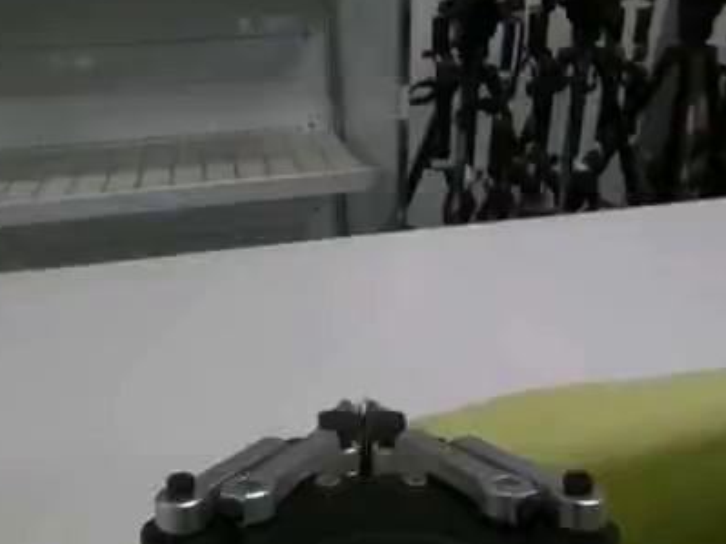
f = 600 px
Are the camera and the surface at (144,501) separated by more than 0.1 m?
Yes.

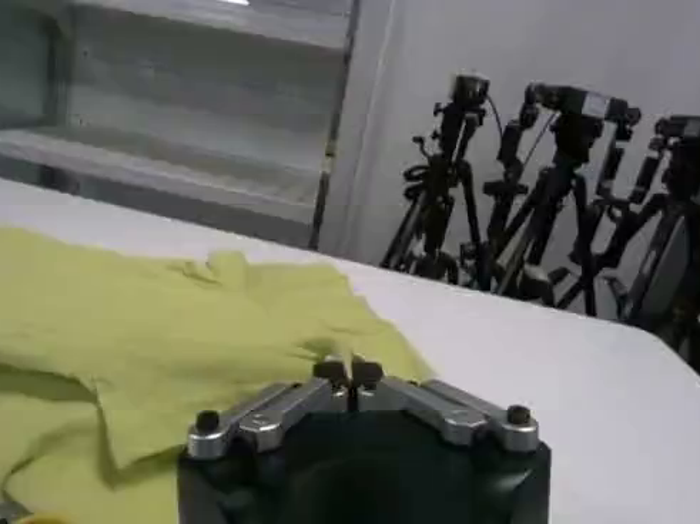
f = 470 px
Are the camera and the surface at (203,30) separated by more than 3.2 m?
No.

